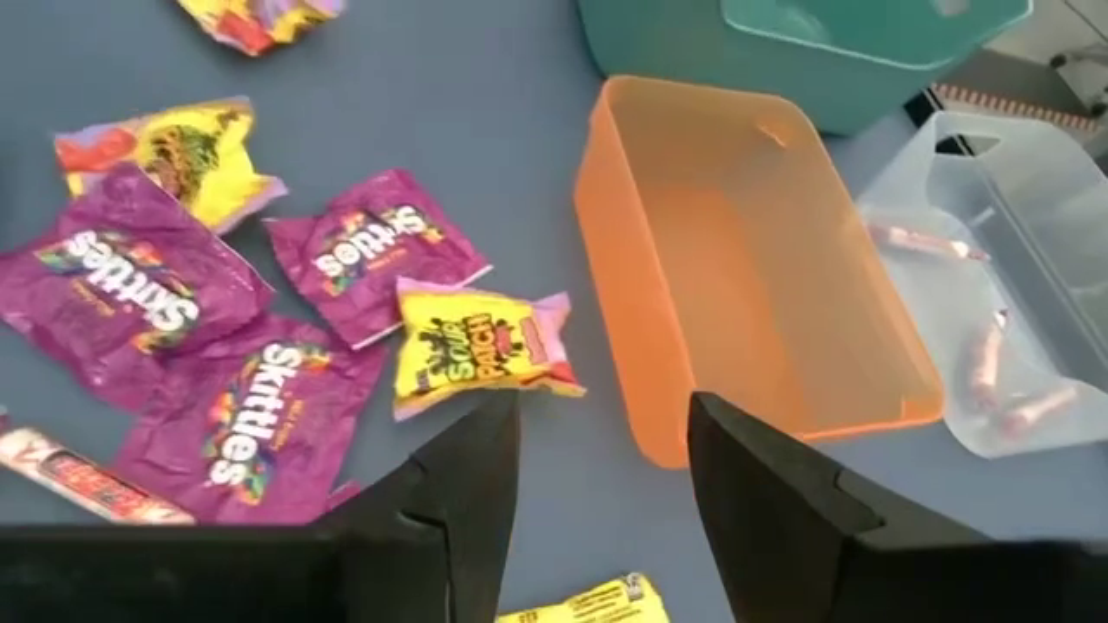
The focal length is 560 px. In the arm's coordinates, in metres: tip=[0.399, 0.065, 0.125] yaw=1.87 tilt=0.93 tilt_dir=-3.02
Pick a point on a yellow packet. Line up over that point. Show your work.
Yellow packet: at (476, 348)
Spot straight below the gripper: (503, 531)
Error right in the picture ≈ -0.018 m
Error up in the picture ≈ 0.066 m
Picture right, in the arm's axes = (cos(yaw), sin(yaw)) = (cos(1.87), sin(1.87)) = (-0.295, 0.956)
Picture up, in the arm's axes = (-sin(yaw), cos(yaw)) = (-0.956, -0.295)
Move = error right × picture right + error up × picture up = -0.018 × (-0.295, 0.956) + 0.066 × (-0.956, -0.295) = (-0.058, -0.037) m
Target = tip + move = (0.399, 0.065) + (-0.058, -0.037) = (0.341, 0.028) m
Length of the move = √((-0.058)² + (-0.037)²) = 0.069 m
Lined up before the move (within 0.02 m)? 0.069 ≥ 0.02, so no
